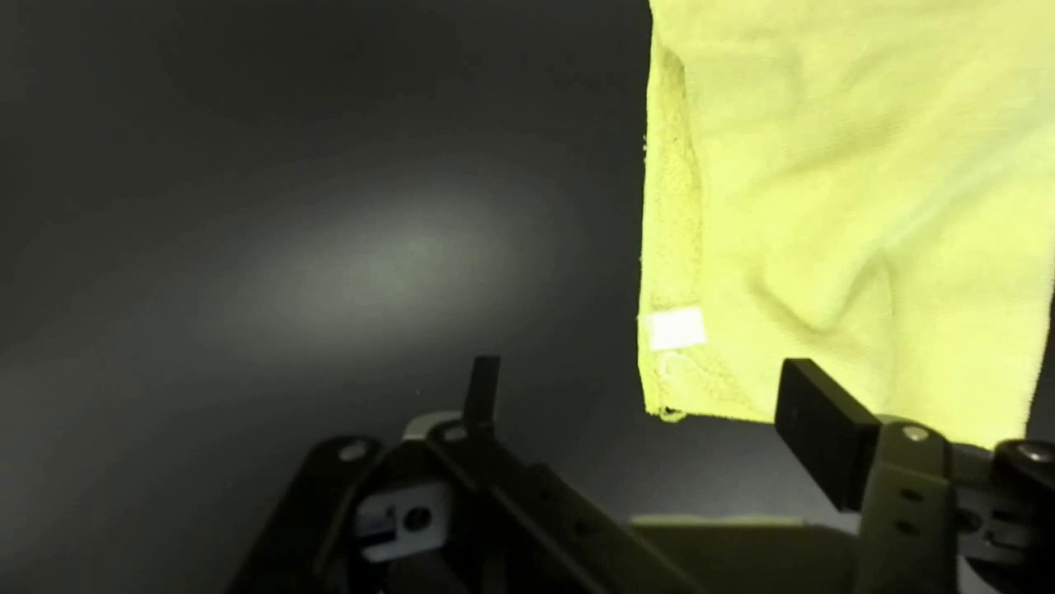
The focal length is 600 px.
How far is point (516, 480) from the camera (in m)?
0.10
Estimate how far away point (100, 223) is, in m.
0.38
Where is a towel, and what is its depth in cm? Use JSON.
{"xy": [907, 165], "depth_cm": 24.9}
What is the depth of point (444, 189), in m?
0.34
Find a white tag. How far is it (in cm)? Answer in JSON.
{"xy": [677, 329], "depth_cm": 30.4}
